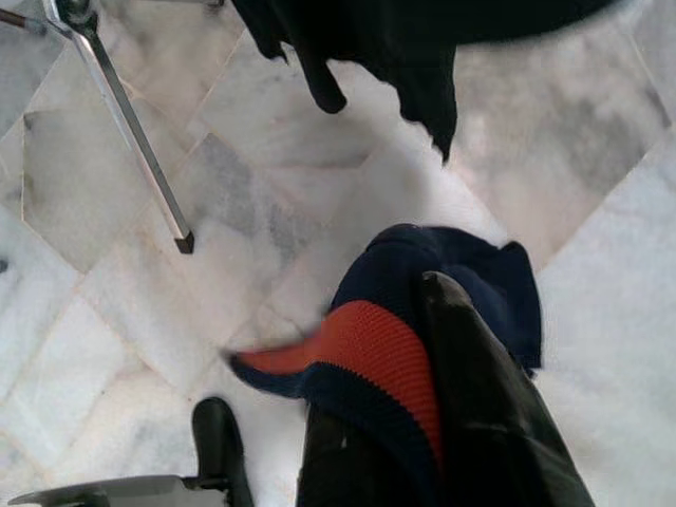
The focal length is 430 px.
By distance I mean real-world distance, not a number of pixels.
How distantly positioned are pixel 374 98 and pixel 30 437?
2.689ft

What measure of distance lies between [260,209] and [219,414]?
1.088 feet

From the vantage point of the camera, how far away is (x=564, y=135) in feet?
2.188

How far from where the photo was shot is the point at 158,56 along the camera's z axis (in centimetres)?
76.3

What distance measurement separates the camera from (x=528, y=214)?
26.07 inches

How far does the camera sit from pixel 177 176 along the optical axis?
735 mm

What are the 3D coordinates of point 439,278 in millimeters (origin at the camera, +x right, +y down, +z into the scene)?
(20, 5, 86)

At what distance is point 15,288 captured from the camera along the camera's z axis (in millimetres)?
758

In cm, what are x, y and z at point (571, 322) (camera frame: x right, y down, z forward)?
(34.7, 10.6, 64.0)

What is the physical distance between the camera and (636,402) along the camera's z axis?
62.0 centimetres

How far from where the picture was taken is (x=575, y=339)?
2.092ft

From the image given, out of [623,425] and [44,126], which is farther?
[44,126]

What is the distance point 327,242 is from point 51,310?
1.648 ft

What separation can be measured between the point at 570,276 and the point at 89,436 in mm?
819

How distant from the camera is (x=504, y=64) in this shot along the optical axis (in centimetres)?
68.9
